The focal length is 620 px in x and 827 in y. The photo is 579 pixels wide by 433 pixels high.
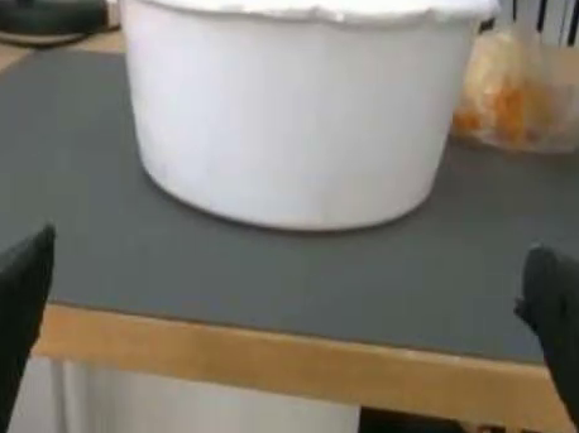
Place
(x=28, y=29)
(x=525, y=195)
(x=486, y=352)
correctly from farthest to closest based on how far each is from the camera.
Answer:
1. (x=28, y=29)
2. (x=525, y=195)
3. (x=486, y=352)

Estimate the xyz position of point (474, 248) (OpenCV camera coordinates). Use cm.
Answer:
(10.3, 1.4, 35.4)

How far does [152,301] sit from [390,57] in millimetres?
145

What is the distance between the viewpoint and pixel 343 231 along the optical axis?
0.353 metres

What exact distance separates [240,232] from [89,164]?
121 mm

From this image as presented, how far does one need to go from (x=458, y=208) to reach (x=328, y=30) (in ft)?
0.474

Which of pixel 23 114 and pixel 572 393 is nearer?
pixel 572 393

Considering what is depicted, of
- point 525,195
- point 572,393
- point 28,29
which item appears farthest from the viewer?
point 28,29

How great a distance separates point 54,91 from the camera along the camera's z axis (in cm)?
51.1

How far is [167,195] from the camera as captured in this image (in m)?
0.370

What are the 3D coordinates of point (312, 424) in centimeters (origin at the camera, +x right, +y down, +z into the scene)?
(4.1, 27.7, 108.4)

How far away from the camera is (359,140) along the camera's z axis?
0.327m

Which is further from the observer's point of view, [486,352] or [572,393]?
[486,352]

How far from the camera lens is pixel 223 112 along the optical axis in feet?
1.039

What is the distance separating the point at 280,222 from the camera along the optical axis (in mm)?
340

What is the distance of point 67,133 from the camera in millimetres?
437

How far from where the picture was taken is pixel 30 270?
11.3 centimetres

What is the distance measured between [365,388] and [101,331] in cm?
12.5

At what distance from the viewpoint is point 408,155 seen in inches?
13.72

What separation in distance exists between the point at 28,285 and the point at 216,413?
1.012 meters

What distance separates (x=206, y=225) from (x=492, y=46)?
0.263 metres

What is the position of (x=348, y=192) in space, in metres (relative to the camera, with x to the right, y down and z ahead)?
(0.031, -0.010, 0.338)

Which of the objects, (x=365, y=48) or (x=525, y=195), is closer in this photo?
(x=365, y=48)
